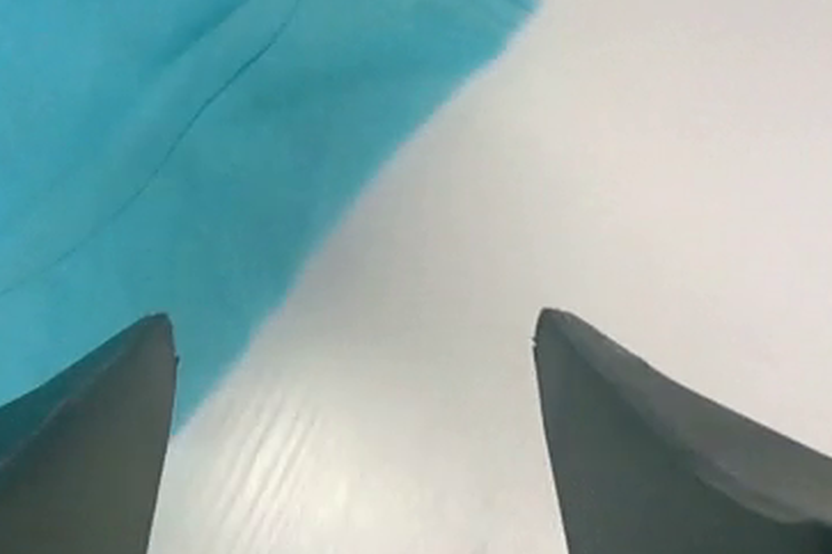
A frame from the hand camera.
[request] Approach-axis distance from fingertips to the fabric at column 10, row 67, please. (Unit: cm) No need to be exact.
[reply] Roughly 12 cm.
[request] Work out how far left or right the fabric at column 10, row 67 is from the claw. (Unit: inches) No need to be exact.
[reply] Left: 4 in.
